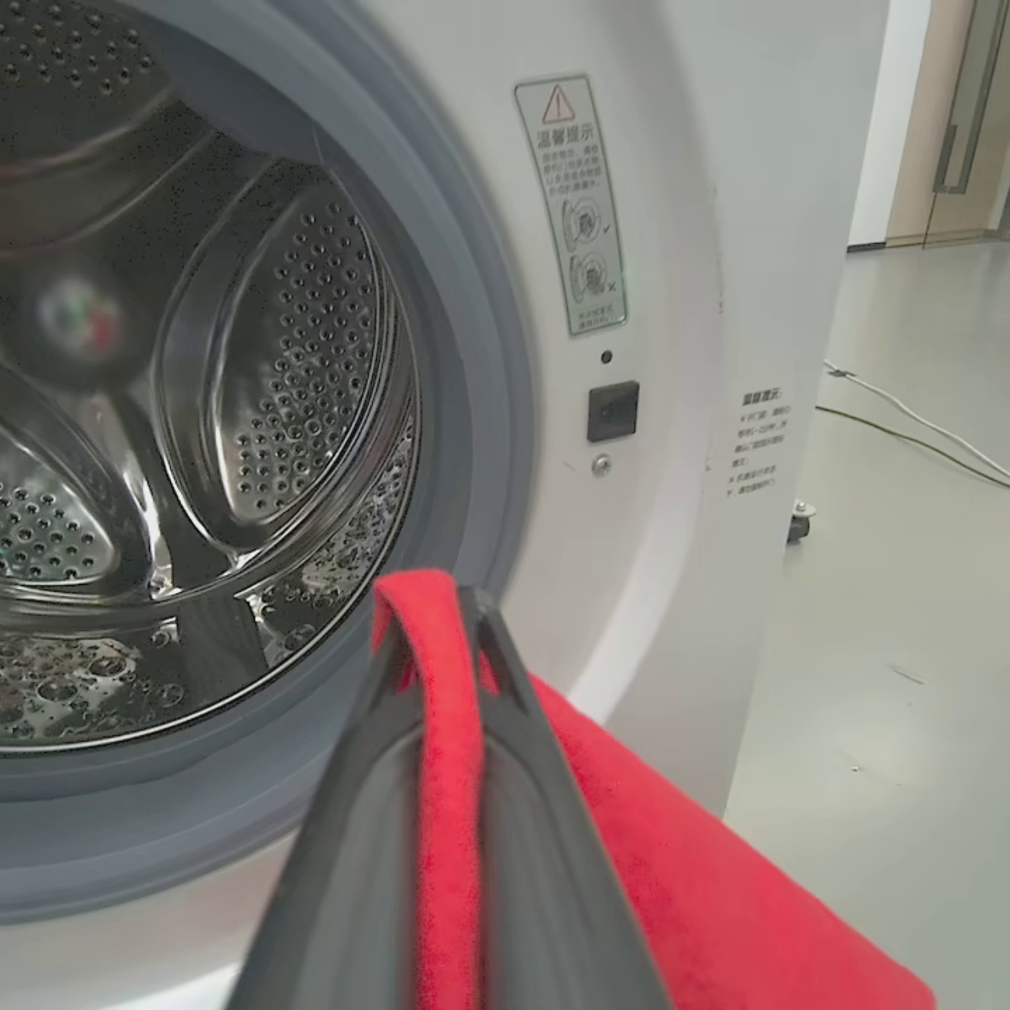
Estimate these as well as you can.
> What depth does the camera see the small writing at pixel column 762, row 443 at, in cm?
26.5cm
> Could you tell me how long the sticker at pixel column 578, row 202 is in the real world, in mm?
72mm
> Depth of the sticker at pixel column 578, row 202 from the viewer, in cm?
20.0cm
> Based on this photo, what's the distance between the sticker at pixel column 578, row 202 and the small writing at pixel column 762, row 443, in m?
0.122m
